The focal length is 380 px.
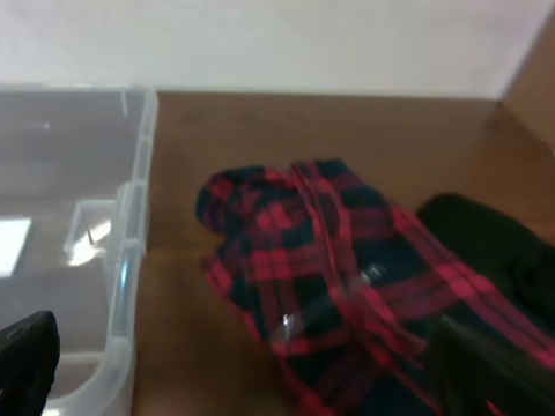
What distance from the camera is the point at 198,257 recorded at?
0.365 meters

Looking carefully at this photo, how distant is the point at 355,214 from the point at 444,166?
25.5 centimetres

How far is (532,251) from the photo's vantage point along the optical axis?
38.2 cm

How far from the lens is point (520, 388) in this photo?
0.069 meters

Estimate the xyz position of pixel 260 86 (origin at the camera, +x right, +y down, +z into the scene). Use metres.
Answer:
(-0.029, -0.202, 0.619)

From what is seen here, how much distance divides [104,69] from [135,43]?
6.7 cm

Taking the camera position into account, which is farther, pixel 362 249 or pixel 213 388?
pixel 362 249

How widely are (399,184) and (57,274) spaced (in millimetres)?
402

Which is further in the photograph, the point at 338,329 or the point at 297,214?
the point at 297,214

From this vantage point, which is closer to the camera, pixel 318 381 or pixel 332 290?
pixel 318 381

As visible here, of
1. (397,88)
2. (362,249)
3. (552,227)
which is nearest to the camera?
(362,249)

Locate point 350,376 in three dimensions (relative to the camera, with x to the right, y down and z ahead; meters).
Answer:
(0.050, 0.116, 0.264)

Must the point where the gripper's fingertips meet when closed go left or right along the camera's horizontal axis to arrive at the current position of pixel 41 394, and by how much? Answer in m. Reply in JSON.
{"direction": "left", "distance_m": 0.047}

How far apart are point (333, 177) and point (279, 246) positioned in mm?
103

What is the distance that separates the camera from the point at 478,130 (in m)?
0.628

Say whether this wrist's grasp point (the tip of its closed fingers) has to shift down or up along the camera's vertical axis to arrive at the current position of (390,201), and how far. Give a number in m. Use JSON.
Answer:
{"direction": "up", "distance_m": 0.041}

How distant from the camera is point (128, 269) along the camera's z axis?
0.609ft

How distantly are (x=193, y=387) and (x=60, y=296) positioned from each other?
13.5cm

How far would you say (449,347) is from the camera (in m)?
0.091

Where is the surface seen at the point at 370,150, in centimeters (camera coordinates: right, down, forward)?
(13.0, -8.1, 54.3)

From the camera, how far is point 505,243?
0.385 metres

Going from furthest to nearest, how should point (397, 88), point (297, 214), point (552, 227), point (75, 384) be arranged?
point (397, 88) > point (552, 227) > point (297, 214) > point (75, 384)

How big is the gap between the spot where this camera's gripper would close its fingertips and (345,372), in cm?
19.7

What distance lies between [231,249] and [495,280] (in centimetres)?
23.6

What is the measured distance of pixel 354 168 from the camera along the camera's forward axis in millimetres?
507

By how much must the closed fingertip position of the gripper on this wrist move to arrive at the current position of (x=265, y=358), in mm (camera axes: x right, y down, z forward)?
(-1, 87, 207)

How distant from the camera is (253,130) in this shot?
54.3 centimetres
